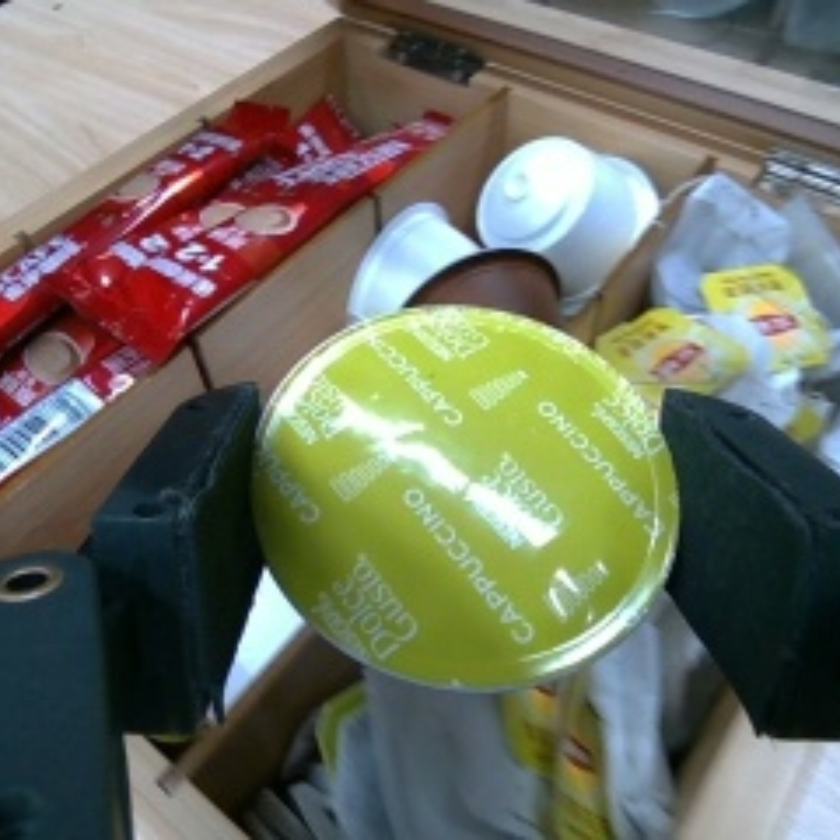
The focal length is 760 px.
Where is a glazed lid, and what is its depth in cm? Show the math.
Position in the image: (463, 495)
Endpoints: (253, 498), (673, 498)
Size in pixels = 673 - 253 = 420 px
Actual size ≈ 4.7 cm
Distance = focal length · actual size / size in pixels = 760 · 4.7 / 420 = 8.5 cm
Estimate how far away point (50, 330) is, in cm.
20.7
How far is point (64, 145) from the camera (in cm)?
36.7
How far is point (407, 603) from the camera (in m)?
0.076
